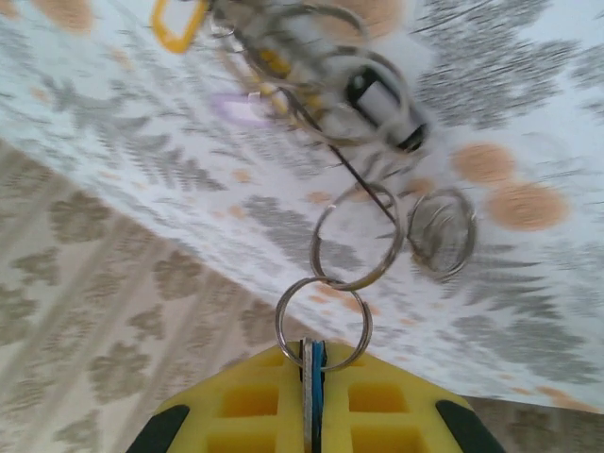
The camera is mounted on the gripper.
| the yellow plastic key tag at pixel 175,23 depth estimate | 190 mm |
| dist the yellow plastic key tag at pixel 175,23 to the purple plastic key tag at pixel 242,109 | 57 mm |
